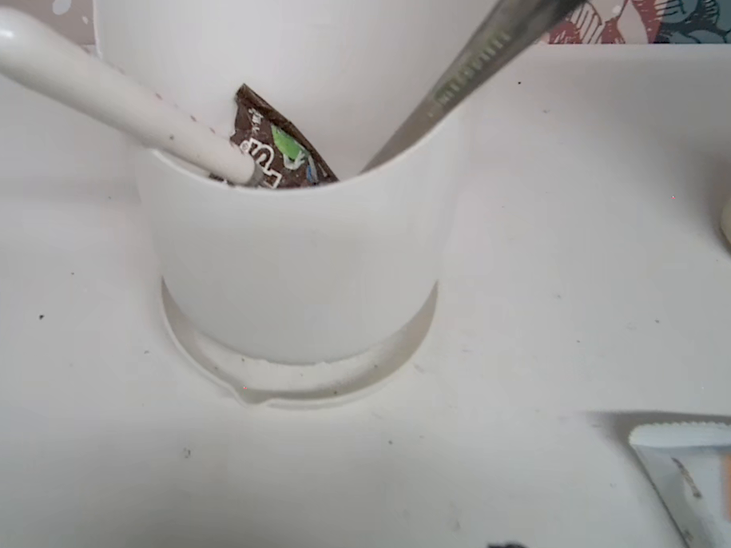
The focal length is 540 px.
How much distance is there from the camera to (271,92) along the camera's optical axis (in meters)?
0.225

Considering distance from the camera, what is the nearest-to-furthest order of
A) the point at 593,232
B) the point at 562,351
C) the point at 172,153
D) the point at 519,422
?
the point at 172,153 → the point at 519,422 → the point at 562,351 → the point at 593,232

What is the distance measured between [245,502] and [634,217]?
22.5 cm

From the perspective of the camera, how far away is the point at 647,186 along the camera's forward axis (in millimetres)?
313

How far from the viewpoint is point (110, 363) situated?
20.3 centimetres

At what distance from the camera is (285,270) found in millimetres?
144

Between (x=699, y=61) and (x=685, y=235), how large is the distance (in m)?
0.182

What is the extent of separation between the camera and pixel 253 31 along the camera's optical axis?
21.0 cm

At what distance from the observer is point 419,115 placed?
0.423 ft

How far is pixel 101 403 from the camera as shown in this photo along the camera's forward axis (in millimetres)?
191

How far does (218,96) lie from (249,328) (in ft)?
0.326

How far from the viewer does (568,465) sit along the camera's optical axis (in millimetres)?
205

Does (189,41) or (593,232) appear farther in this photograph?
(593,232)

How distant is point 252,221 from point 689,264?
22.1 cm

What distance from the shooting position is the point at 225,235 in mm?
136

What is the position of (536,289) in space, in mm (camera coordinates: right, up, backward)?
(70, -6, -258)

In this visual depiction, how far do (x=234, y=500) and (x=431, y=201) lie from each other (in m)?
0.112

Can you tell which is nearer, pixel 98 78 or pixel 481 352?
pixel 98 78

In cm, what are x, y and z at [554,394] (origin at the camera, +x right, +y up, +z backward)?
(6.7, -4.2, -22.4)

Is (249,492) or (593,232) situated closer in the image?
(249,492)

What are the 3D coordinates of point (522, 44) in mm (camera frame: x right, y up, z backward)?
(28, 41, -111)

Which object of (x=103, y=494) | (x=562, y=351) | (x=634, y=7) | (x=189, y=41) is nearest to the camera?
(x=103, y=494)

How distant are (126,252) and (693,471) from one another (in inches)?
9.05
